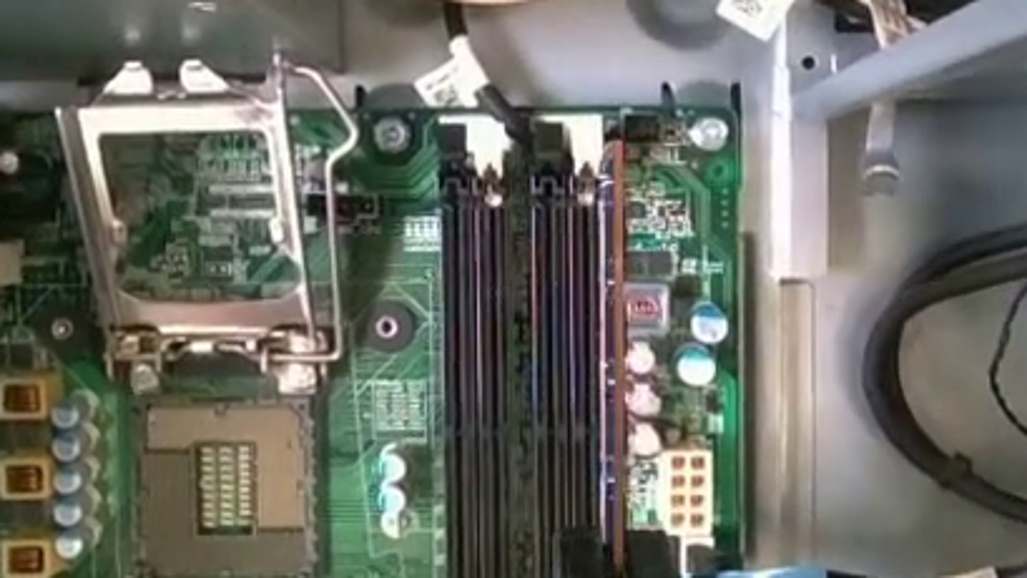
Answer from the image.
[request] If this photo were turned upside down, which would then appear higher in it: the square metal processor socket or the ram?
[reply] the square metal processor socket
[request] If the picture were rotated 90 degrees to the left, would the square metal processor socket sit above or below the ram?
[reply] below
[request] Trimming the picture from its right side, which would disappear sooner: the square metal processor socket or the ram?
[reply] the ram
[request] When a scanner sweeps this picture from top to bottom, does it reach the square metal processor socket later than the ram?
[reply] yes
